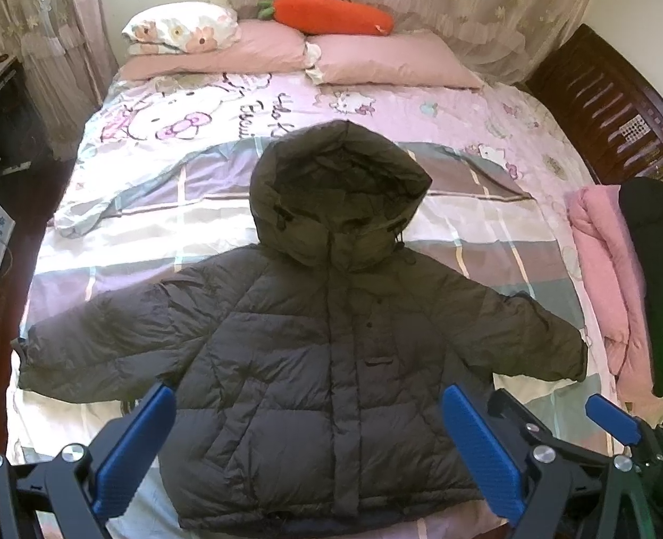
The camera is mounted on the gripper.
How much distance separates the camera from the bed seen at column 212, row 209?
a. 23 cm
b. 69 cm
c. 48 cm
d. 33 cm
b.
Would you say the spot at pixel column 187, row 444 or the dark olive hooded puffer jacket seen at column 308, row 358 is farther from the camera?
a. the dark olive hooded puffer jacket seen at column 308, row 358
b. the spot at pixel column 187, row 444
a.
Depth estimate for the carrot plush seen at column 329, row 13, please.
a. 51 cm
b. 203 cm
c. 102 cm
d. 25 cm
c.
Quick check: how far is the carrot plush seen at column 329, row 13 from the dark olive hooded puffer jacket seen at column 308, row 358?
a. 264 cm
b. 128 cm
b.
Please estimate how far the bed seen at column 212, row 209 lies from the spot at pixel column 183, row 212.
a. 4 cm
b. 7 cm
c. 11 cm
d. 17 cm
b.
Calculate the distance from the spot at pixel column 278, row 28 to the spot at pixel column 140, row 44.
a. 53 cm
b. 31 cm
c. 93 cm
a.
